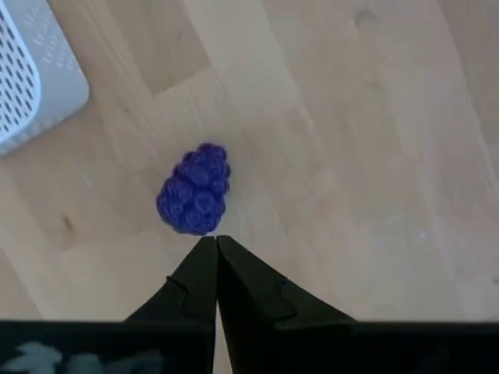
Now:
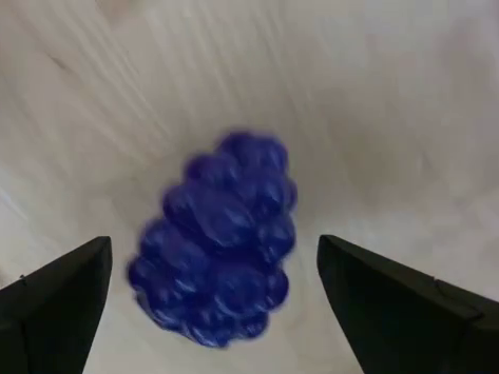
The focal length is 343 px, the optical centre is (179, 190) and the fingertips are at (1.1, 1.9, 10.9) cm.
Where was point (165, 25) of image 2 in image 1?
[176, 96]
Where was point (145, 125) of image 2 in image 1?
[163, 140]
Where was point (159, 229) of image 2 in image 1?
[171, 181]
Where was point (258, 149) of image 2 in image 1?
[214, 149]
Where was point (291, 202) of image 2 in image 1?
[227, 174]
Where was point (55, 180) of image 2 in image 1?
[113, 166]
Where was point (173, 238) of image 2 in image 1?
[178, 184]
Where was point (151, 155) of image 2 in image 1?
[166, 155]
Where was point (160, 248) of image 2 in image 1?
[173, 188]
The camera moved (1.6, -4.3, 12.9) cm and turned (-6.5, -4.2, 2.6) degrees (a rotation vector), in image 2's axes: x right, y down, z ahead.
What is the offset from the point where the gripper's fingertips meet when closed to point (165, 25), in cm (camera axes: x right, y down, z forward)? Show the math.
Same point in image 1: (176, 96)
Lens distortion: small
Corrected for the turn = (176, 96) rotated by (6.5, 4.2, -2.6) degrees = (196, 52)
Shift in x = 196 - 165 = 31 px
Pixels from centre = 196 - 179 = 17 px
Depth = (focal length * move right - pixels from centre * move ahead) / shift = (343 * 1.6 - 17 * 12.9) / 31 = (548.8 - 219.3) / 31 = 329.5 / 31 = 10.6 cm
Right of the camera = (x - centre x) * depth / focal length = (165 - 179) * 10.6 / 343 = -0.4 cm
Down from the camera = (y - centre y) * depth / focal length = (25 - 190) * 10.6 / 343 = -5.1 cm
From the fingertips = (right, down, depth) - fingertips = (-0.4, -5.1, 10.6) - (1.1, 1.9, 10.9) = (-1.5, -7.0, -0.3) cm
If I closed now, would that point be between the fingertips? no
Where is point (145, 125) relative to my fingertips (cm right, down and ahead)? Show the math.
Same point in image 1: (163, 140)
Lens distortion: small
Corrected for the turn = (163, 140) rotated by (6.5, 4.2, -2.6) degrees = (185, 100)
Shift in x = 185 - 145 = 40 px
Pixels from centre = 185 - 179 = 6 px
Depth = (focal length * move right - pixels from centre * move ahead) / shift = (343 * 1.6 - 6 * 12.9) / 40 = (548.8 - 77.4) / 40 = 471.4 / 40 = 11.8 cm
Right of the camera = (x - centre x) * depth / focal length = (145 - 179) * 11.8 / 343 = -1.2 cm
Down from the camera = (y - centre y) * depth / focal length = (125 - 190) * 11.8 / 343 = -2.2 cm
From the fingertips = (right, down, depth) - fingertips = (-1.2, -2.2, 11.8) - (1.1, 1.9, 10.9) = (-2.3, -4.1, 0.9) cm
If I closed now, would that point be between the fingertips? no
